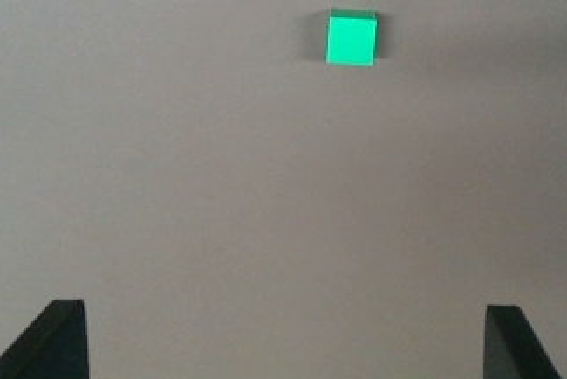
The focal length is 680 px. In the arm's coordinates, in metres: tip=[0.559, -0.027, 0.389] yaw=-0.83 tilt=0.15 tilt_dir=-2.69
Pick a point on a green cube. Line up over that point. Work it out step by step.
Green cube: at (353, 30)
Where the gripper would land: (337, 58)
Offset right in the picture ≈ 0.013 m
Offset up in the picture ≈ 0.027 m
Picture right, in the arm's axes = (cos(yaw), sin(yaw)) = (cos(-0.83), sin(-0.83)) = (0.675, -0.738)
Picture up, in the arm's axes = (-sin(yaw), cos(yaw)) = (0.738, 0.675)
Move = offset right * picture right + offset up * picture up = 0.013 * (0.675, -0.738) + 0.027 * (0.738, 0.675) = (0.029, 0.009) m
Target = tip + move = (0.559, -0.027) + (0.029, 0.009) = (0.588, -0.018) m
Distance to move = sqrt(0.029^2 + 0.009^2) = 0.030 m
Lined up to begin with (within 0.02 m)? 0.030 >= 0.02, so no
